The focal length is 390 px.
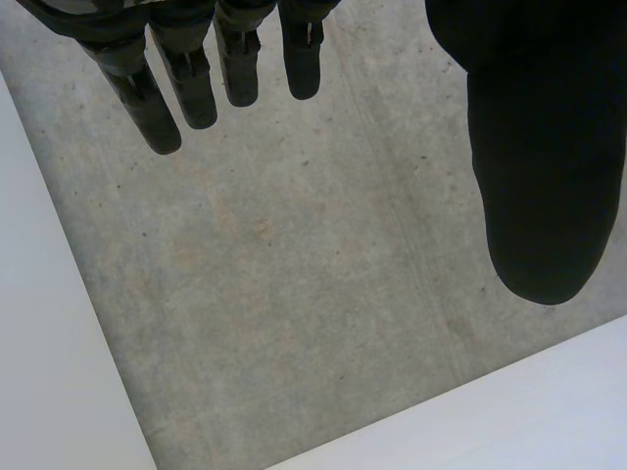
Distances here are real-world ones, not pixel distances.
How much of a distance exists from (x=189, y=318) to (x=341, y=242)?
0.303 m

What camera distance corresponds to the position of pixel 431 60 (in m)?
0.717

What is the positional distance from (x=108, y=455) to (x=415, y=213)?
0.630 m

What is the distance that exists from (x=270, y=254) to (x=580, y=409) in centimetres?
53.4

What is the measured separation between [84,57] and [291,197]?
1.418ft

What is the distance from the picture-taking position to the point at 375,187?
709mm

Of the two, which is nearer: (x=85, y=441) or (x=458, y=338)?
(x=85, y=441)

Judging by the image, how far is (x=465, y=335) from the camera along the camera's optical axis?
725 mm

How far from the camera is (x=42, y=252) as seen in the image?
0.577 meters

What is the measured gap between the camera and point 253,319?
690 millimetres

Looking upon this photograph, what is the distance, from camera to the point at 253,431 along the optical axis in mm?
691

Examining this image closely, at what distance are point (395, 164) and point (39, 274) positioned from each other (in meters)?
0.600

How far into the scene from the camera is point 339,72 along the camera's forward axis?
702mm

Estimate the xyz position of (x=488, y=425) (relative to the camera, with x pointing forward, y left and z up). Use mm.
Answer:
(595, -271, -292)

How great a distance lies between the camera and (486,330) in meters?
0.729

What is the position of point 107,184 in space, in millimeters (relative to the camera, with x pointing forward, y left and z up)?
(666, 361, 94)

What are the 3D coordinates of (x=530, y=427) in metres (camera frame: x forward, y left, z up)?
(0.559, -0.317, -0.278)

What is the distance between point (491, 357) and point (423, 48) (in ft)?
1.968

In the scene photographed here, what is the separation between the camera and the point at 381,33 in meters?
0.709

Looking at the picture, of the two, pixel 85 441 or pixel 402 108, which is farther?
pixel 402 108
